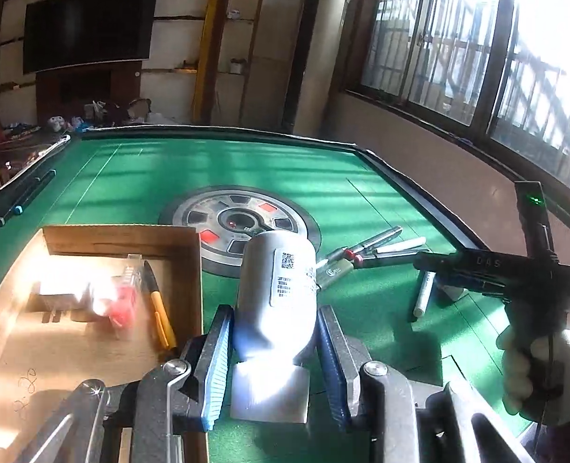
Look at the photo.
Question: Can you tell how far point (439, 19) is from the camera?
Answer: 1210 mm

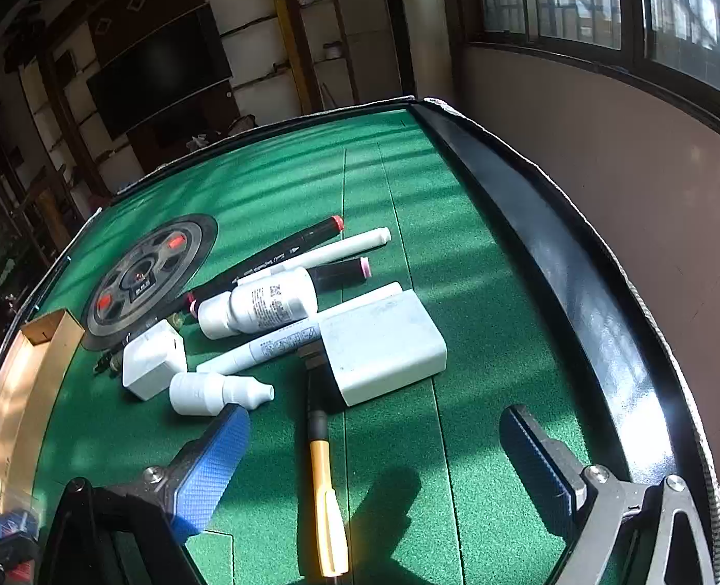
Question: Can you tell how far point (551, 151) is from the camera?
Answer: 1018 mm

